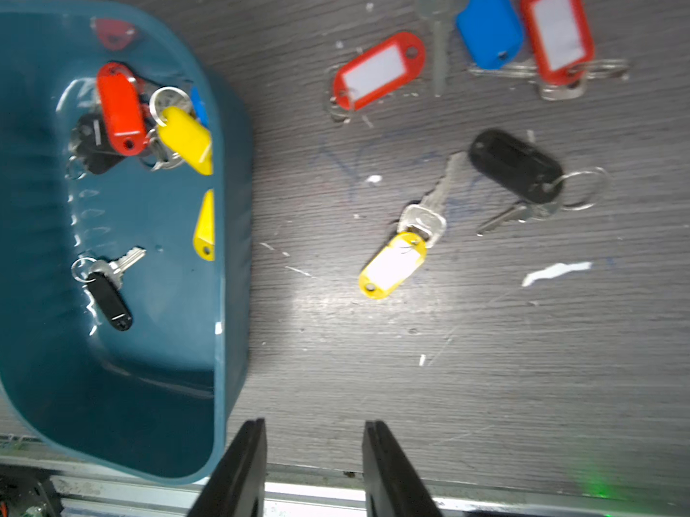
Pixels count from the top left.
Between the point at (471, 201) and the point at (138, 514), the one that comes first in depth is the point at (471, 201).
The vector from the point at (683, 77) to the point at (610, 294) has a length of 4.0 in.
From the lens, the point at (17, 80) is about 6.7 in away.
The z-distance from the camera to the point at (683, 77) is 6.1 in.
